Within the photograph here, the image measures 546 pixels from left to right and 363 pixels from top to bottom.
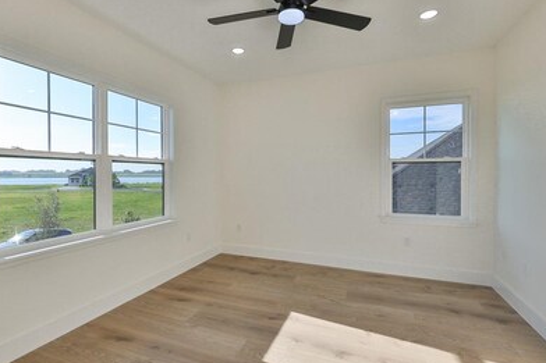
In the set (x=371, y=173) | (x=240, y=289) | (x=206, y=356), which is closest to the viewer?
(x=206, y=356)

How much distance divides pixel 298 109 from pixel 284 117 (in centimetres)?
23

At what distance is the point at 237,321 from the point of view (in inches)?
97.8

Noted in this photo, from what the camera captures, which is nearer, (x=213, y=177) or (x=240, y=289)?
(x=240, y=289)

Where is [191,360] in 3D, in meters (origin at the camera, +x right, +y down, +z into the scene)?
(-0.57, 1.22, 1.95)

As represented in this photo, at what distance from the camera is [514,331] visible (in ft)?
7.99

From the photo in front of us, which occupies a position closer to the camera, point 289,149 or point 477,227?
point 477,227

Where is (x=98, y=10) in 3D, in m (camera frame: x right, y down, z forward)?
(-1.50, -1.46, 2.35)

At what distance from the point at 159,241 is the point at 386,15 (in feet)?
10.6

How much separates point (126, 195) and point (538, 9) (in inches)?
158

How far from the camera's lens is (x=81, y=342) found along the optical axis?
210cm

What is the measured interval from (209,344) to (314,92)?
10.7 feet

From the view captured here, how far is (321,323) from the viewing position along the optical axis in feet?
8.21

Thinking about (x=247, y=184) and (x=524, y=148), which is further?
(x=247, y=184)

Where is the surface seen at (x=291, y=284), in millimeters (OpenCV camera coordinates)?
(191, 1181, 3344)

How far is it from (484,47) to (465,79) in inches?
14.6

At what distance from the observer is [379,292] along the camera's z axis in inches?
124

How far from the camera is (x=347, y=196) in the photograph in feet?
12.8

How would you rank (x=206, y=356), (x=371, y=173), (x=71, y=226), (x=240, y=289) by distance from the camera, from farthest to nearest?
(x=371, y=173) → (x=240, y=289) → (x=71, y=226) → (x=206, y=356)

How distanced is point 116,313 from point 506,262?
3.81m

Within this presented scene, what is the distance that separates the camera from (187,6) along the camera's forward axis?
232 centimetres

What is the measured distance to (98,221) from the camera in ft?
8.39

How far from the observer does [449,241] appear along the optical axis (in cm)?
353
